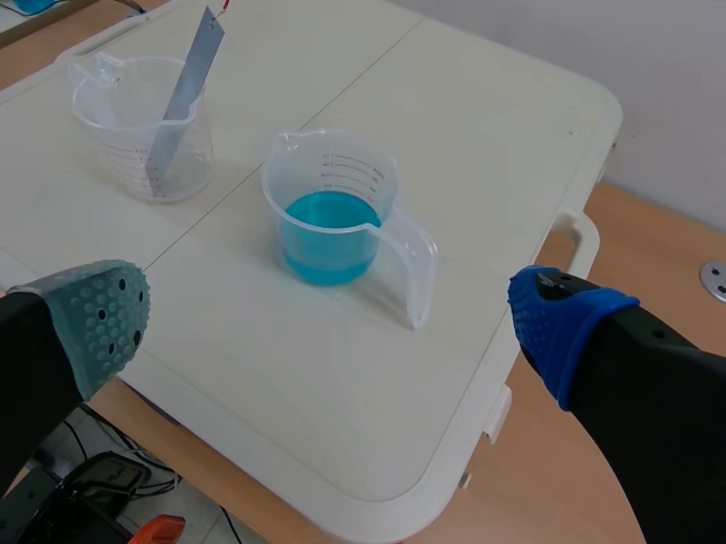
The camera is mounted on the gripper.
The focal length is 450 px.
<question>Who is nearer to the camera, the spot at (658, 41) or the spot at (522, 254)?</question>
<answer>The spot at (522, 254)</answer>
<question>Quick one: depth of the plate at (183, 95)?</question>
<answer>337 mm</answer>
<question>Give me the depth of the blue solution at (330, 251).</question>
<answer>304 mm</answer>
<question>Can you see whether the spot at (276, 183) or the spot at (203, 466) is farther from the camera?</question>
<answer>The spot at (203, 466)</answer>
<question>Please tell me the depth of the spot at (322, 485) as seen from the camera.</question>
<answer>274 mm</answer>
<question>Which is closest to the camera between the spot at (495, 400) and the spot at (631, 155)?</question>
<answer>The spot at (495, 400)</answer>
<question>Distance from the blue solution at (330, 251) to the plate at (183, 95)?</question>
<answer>171 mm</answer>
